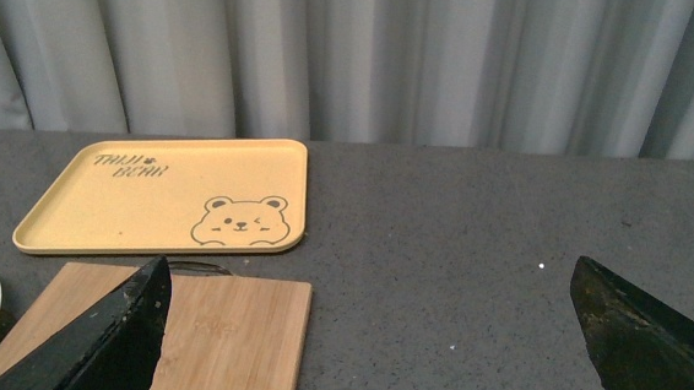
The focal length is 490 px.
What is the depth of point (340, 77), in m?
0.71
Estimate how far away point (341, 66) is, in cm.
69.6
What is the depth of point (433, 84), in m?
0.70
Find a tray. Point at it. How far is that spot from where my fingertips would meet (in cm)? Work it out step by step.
Where the fingertips would meet: at (359, 269), depth: about 10.0 cm
Tray: at (210, 196), depth: about 59.7 cm
Ahead = object depth - fingertip depth = 59.7 - 10.0 = 49.7 cm
Right of the fingertips: about -14.3 cm
Down from the fingertips: about 2.3 cm
Straight-line distance = sqrt(ahead^2 + right^2 + down^2) = sqrt(49.7^2 + (-14.3)^2 + 2.3^2) = 51.8 cm
